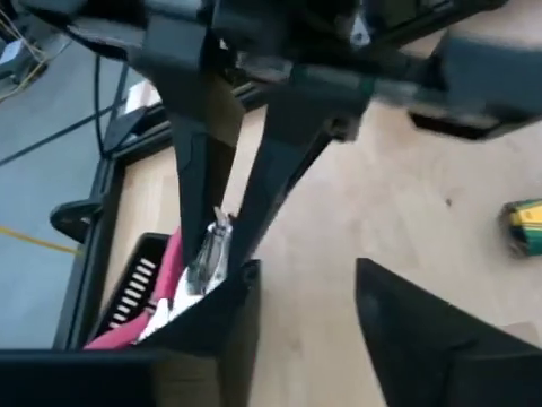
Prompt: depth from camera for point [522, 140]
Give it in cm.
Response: 27 centimeters.

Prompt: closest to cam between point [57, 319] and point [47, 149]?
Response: Point [57, 319].

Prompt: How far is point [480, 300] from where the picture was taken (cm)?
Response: 22 centimeters.

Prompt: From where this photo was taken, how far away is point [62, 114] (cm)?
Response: 289 centimeters.

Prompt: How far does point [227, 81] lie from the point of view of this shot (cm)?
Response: 15 centimeters.

